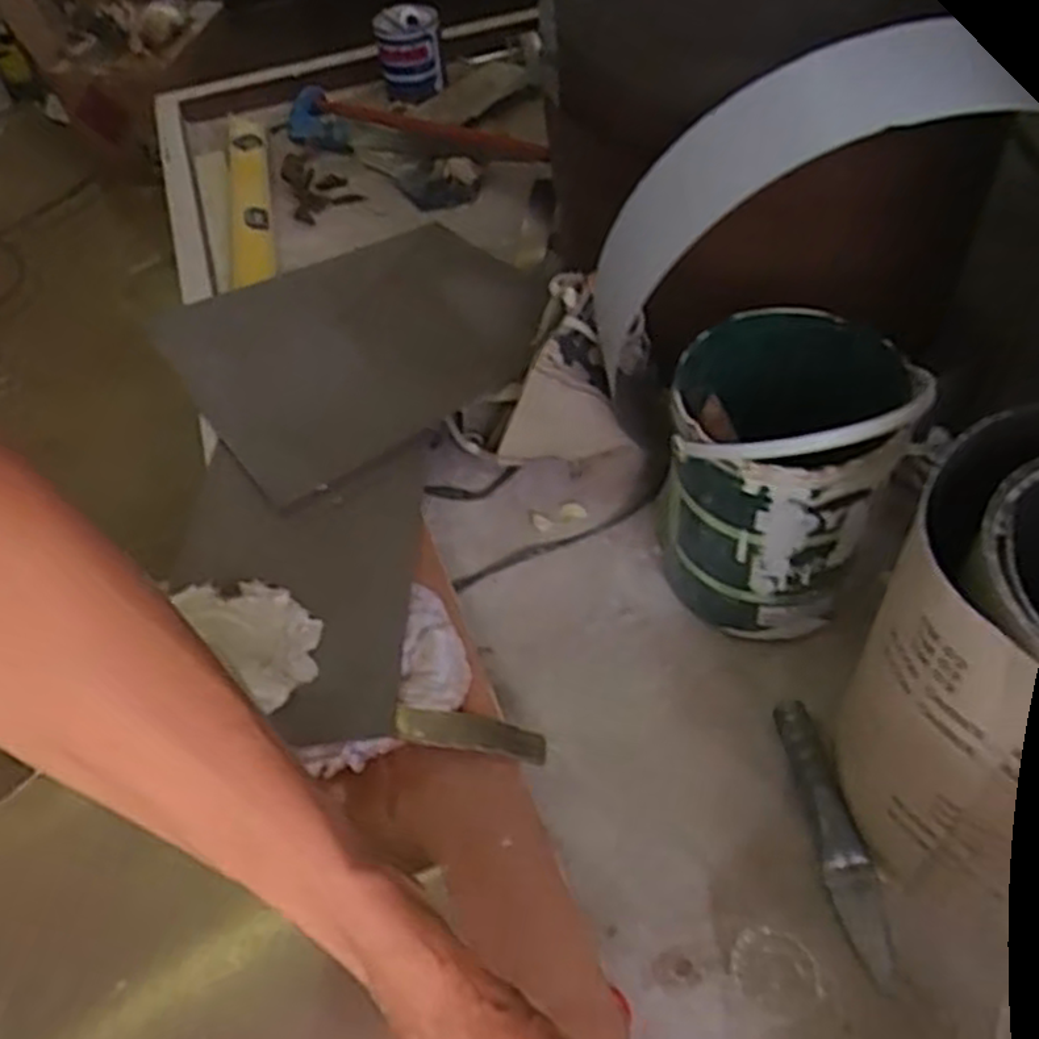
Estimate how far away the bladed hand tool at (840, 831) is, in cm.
66.4
